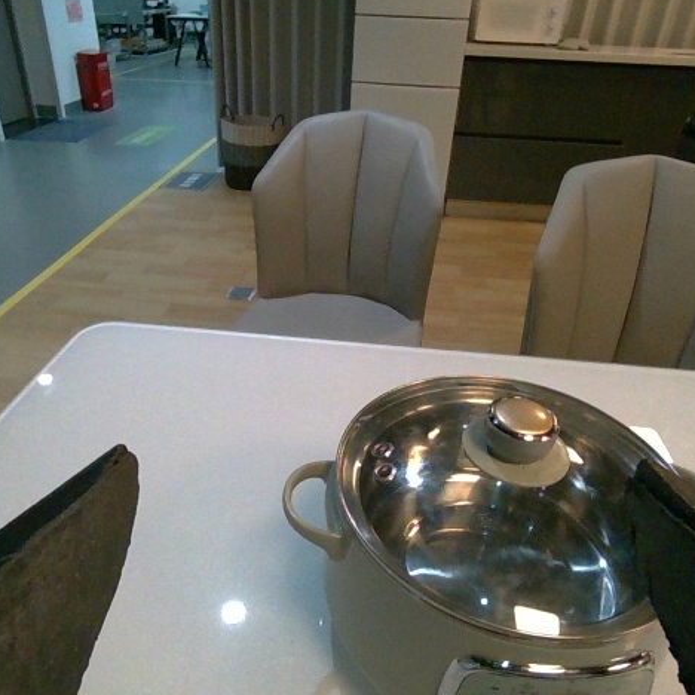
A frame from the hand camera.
How far across, left or right, is the pot @ 401,621 from the jaws?
A. 3.4 centimeters to the right
B. 3.4 centimeters to the left
A. 3.4 centimeters to the right

How far away does the pot @ 401,621 sit from the point where this was shot?
A. 141.6 centimeters
B. 33.8 centimeters
C. 289.9 centimeters
D. 69.2 centimeters
B. 33.8 centimeters

